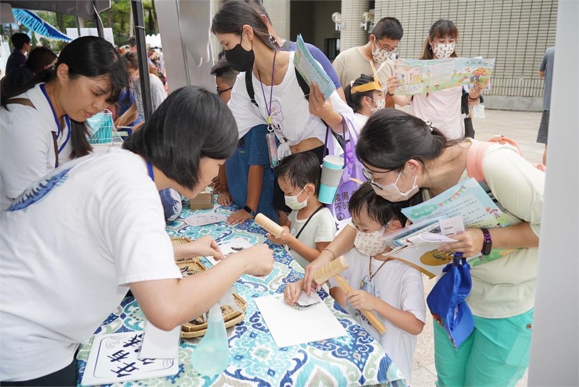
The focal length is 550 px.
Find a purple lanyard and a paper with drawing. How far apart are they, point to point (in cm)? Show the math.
Purple lanyard: at (270, 93), depth ≈ 237.9 cm
Paper with drawing: at (440, 73), depth ≈ 329.1 cm
Offset across the image ≈ 103.2 cm
Depth offset = 329.1 - 237.9 = 91.2 cm
Straight-line distance = sqrt(offset across the image^2 + depth offset^2) = sqrt(103.2^2 + 91.2^2) = 137.7 cm
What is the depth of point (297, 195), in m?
2.251
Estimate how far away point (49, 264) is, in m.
1.463
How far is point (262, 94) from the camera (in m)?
2.419
